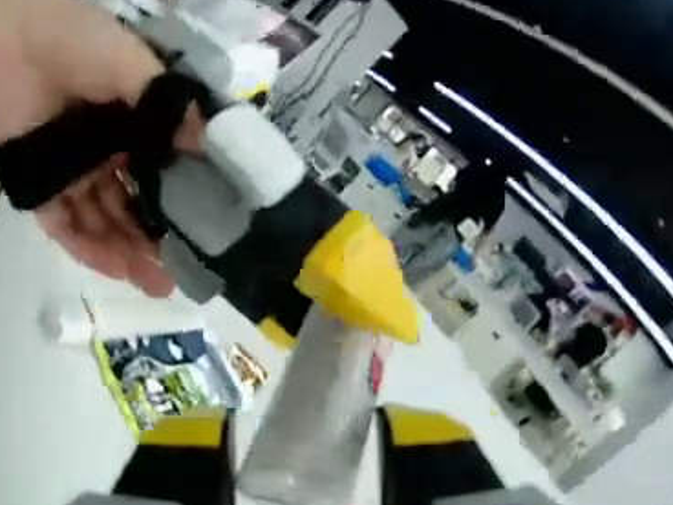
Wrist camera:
Question: Camera distance of the small white tube at (68, 328)?
A: 13.6 centimetres
B: 29.1 centimetres
Answer: B

Question: the depth at the point at (200, 216)?
A: 2.6 centimetres
B: 11.4 centimetres
C: 6.9 centimetres
D: 4.2 centimetres
Answer: B

Question: what is distance between the point at (591, 105) and the pouch at (165, 372)
A: 386.6 centimetres
B: 184.6 centimetres
Answer: A

Question: How far away from the viewer does the pouch at (165, 372) sit?
A: 34.5 centimetres
B: 53.7 centimetres
C: 83.7 centimetres
Answer: A

Question: The point at (597, 482) or the point at (591, 105), which one's closer?
A: the point at (597, 482)
B: the point at (591, 105)
Answer: A

